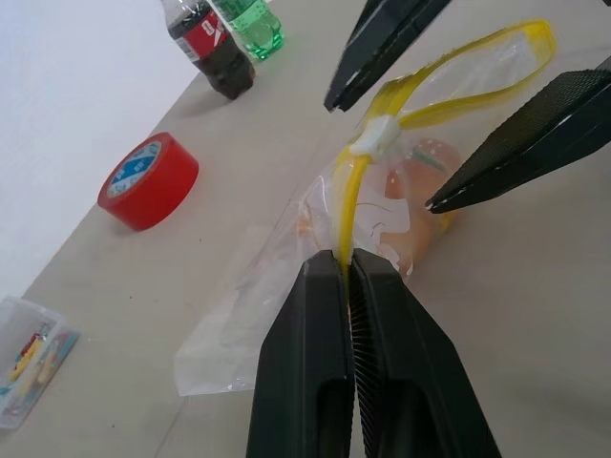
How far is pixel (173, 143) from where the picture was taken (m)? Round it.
around 0.42 m
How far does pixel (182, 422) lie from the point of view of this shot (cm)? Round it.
around 23 cm
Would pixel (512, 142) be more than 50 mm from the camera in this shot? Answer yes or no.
yes
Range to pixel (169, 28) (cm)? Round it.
around 44 cm
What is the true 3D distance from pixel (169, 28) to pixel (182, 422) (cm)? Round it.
around 42 cm
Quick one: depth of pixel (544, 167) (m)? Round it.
around 0.09 m
